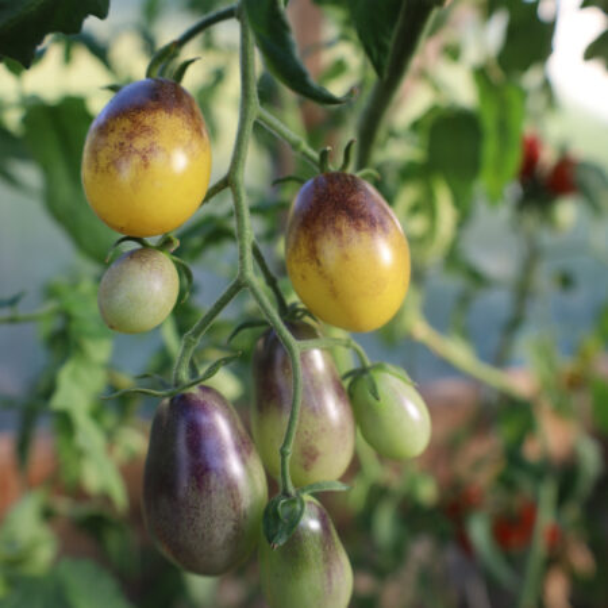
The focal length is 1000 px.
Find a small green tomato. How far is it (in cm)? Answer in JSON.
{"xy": [391, 414], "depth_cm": 28.5}
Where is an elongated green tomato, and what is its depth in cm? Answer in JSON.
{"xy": [203, 484], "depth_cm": 26.4}
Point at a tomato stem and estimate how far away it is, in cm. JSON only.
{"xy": [250, 245], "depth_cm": 26.6}
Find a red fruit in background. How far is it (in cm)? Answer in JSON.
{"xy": [528, 157], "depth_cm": 66.3}
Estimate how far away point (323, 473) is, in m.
0.283
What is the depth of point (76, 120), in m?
0.366
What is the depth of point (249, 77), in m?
0.257
